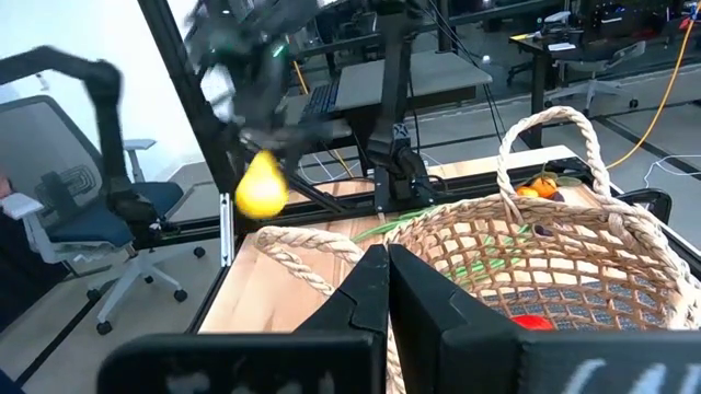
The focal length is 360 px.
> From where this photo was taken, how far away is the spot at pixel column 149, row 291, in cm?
203.8 cm
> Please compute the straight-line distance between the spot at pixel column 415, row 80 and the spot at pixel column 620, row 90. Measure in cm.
288.5 cm
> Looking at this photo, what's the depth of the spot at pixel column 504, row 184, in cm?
37.5 cm
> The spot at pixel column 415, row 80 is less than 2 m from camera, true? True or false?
true
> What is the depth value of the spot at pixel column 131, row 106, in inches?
116.0 in
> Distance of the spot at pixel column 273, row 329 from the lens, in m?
0.551 m
